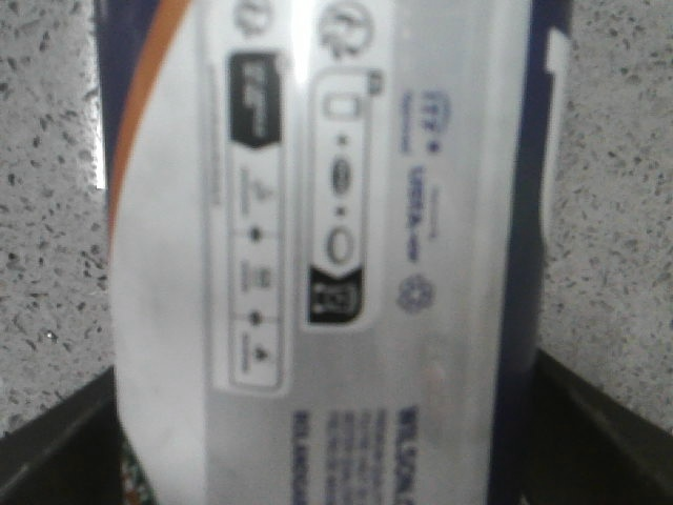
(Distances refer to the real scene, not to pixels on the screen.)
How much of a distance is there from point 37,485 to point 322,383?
1.54 inches

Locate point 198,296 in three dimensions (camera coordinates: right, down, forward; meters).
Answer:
(-0.017, 0.007, 0.064)

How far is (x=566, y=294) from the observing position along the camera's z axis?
150mm

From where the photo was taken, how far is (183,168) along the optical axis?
0.201ft

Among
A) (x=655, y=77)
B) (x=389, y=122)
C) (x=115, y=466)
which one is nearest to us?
(x=389, y=122)

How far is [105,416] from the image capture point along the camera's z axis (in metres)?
0.09

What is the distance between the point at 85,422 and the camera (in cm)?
8.1

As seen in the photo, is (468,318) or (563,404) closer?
(468,318)

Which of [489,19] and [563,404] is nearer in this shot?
[489,19]

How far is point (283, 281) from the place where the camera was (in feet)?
0.20

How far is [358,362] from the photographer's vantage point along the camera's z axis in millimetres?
65

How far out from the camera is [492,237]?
6.7cm

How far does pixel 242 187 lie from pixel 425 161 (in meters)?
0.02

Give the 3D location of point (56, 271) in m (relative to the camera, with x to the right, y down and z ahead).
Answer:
(-0.067, 0.008, 0.126)

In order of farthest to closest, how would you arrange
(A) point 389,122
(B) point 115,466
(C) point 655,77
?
(C) point 655,77
(B) point 115,466
(A) point 389,122

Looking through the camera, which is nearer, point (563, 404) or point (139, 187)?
point (139, 187)

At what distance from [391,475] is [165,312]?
0.04 metres

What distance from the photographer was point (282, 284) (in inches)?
2.46

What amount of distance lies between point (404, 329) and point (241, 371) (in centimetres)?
2.1

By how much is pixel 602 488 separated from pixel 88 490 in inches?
3.03

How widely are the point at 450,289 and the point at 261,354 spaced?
0.083ft

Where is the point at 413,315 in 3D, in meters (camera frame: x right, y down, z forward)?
(0.010, 0.009, 0.066)

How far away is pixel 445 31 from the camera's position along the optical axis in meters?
0.06
